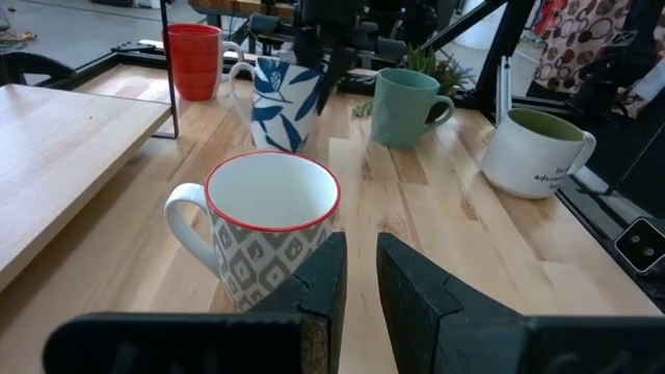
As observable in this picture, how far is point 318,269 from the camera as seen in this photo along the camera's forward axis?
78 millimetres

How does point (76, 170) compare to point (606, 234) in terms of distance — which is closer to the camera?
point (76, 170)

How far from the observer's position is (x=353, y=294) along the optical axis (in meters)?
0.280

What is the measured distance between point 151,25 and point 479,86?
4.302m

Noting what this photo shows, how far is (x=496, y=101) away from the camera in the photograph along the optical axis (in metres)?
0.647

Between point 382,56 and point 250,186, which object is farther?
point 382,56

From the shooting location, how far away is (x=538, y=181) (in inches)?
16.33

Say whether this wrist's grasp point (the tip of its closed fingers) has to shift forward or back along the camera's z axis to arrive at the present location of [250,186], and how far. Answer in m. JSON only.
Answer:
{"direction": "forward", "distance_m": 0.128}

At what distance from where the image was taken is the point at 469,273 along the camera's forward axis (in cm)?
31.7

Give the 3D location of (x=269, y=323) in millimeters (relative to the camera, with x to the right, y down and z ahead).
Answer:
(-7, 14, 35)

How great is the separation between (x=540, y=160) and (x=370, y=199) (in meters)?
0.211

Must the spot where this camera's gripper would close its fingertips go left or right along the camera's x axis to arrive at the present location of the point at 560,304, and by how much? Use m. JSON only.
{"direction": "right", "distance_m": 0.193}

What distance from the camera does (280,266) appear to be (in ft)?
0.650

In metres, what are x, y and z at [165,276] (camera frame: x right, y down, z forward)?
(-0.136, 0.070, 0.268)

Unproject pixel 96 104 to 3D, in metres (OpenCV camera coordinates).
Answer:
(-0.284, -0.102, 0.396)

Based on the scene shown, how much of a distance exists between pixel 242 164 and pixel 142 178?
7.87 inches

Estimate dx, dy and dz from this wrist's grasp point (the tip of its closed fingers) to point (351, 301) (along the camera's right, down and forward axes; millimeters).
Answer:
(3, 72, 164)

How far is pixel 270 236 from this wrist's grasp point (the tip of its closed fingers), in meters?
0.085

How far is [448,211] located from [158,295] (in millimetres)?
307

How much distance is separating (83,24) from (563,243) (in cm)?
465.5

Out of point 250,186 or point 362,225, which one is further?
point 362,225

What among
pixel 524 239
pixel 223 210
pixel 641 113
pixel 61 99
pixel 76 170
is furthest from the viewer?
pixel 641 113

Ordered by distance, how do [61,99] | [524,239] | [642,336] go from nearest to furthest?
[642,336] → [524,239] → [61,99]

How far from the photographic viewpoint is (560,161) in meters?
0.400

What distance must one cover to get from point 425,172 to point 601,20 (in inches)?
101.32

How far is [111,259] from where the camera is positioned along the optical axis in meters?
0.275

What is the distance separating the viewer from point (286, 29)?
0.394 meters
